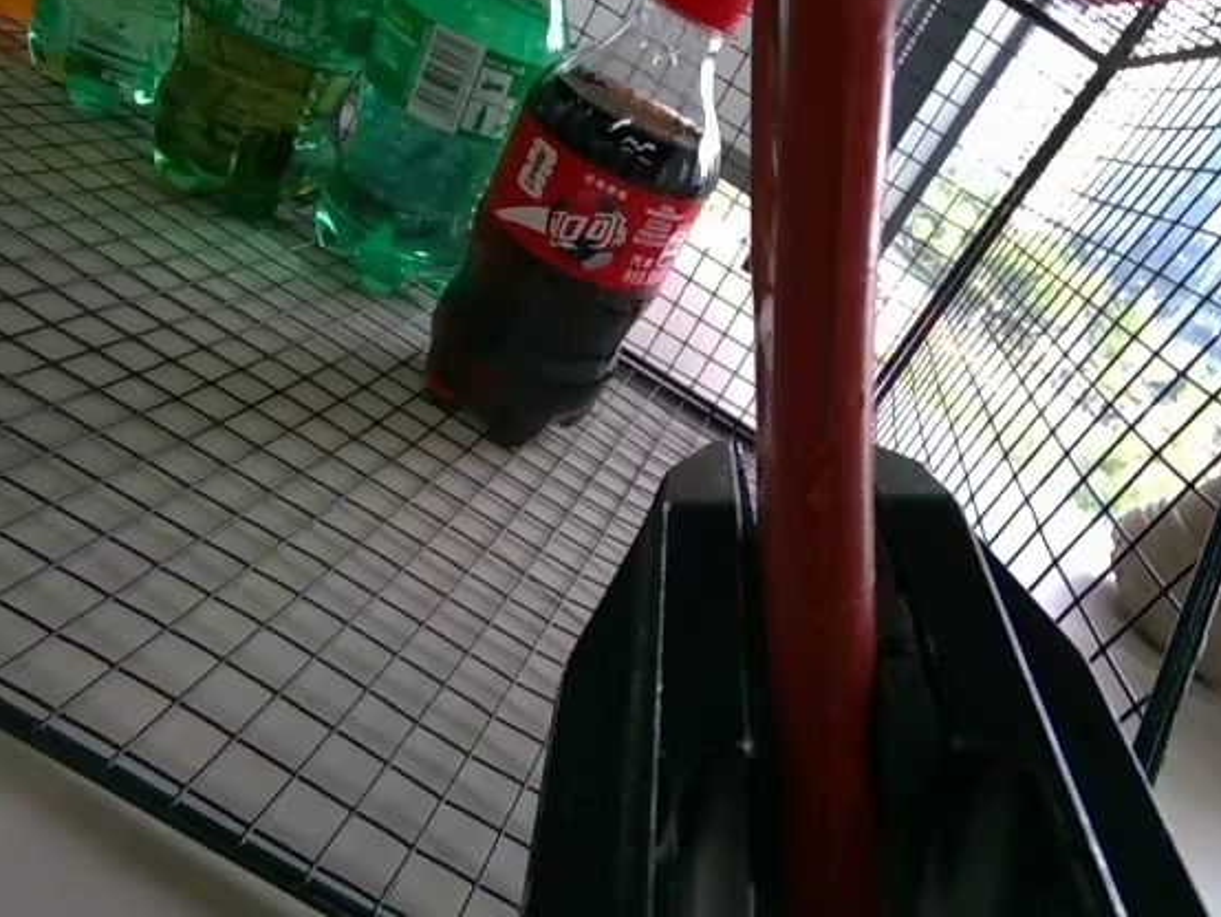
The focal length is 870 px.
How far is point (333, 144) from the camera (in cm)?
30.2
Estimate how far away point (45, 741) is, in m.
0.14
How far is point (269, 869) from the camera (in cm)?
13.5
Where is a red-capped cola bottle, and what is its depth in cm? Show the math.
Pixel: (574, 199)
Endpoints: (507, 142), (684, 238)
Span in pixels = √((684 - 507)² + (238 - 142)²) = 201 px
Real span ≈ 5.6 cm
Distance = focal length · real span / span in pixels = 870 · 5.6 / 201 = 24.2 cm
